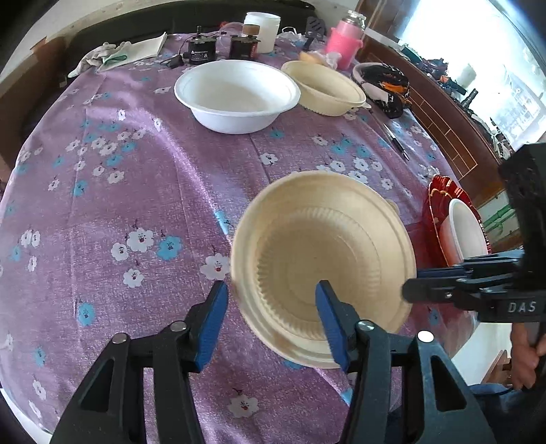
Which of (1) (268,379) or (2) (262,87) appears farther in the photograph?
(2) (262,87)

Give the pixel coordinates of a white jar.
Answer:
[264,29]

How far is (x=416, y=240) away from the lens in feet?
0.742

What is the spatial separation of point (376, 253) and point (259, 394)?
15.2 cm

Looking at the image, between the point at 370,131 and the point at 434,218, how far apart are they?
0.176 m

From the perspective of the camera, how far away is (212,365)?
130 mm

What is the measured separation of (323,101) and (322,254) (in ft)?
0.720

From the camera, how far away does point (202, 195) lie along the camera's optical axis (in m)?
0.190

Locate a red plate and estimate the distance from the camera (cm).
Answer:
[440,204], 25.1 cm

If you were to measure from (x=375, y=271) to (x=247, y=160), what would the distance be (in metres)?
0.171

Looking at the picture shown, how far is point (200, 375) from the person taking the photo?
0.123m

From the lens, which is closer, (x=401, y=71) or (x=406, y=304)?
(x=406, y=304)

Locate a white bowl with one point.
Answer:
[465, 232]

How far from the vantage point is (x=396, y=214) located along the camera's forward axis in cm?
16.0

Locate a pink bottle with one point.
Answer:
(345,41)

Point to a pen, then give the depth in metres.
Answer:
[395,140], 0.308 metres

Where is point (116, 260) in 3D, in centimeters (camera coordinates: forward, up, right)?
(14.7, -2.7, -13.7)

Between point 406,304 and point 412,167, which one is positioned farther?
point 412,167

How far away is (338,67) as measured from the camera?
40.1cm

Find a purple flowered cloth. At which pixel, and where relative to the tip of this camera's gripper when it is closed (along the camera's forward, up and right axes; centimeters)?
[136,178], offset (5.3, 8.9, -14.3)

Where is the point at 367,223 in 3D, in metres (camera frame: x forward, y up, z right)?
(0.169, 0.005, 0.083)

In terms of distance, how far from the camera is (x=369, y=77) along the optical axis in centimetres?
36.0

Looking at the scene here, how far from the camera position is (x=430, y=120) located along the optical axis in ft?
2.277
